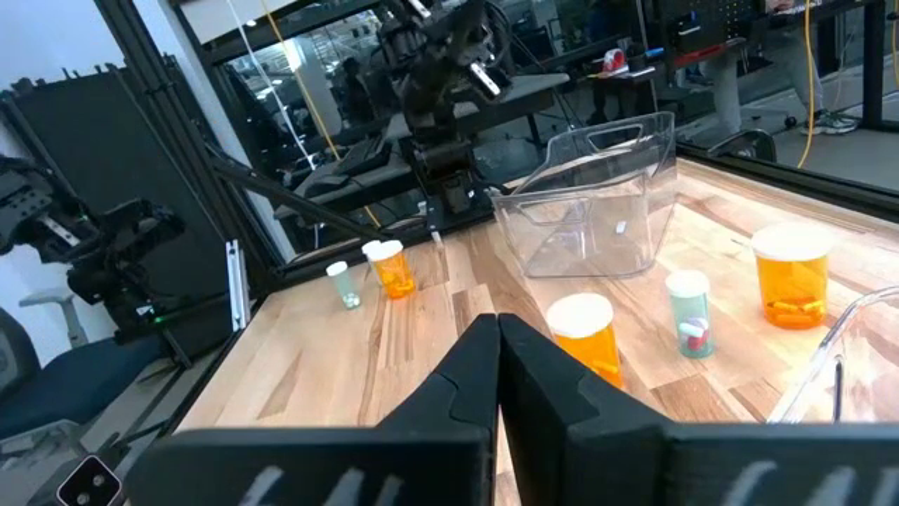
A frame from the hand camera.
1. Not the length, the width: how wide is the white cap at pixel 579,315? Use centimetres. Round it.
4cm
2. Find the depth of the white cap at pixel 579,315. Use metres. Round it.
0.32m
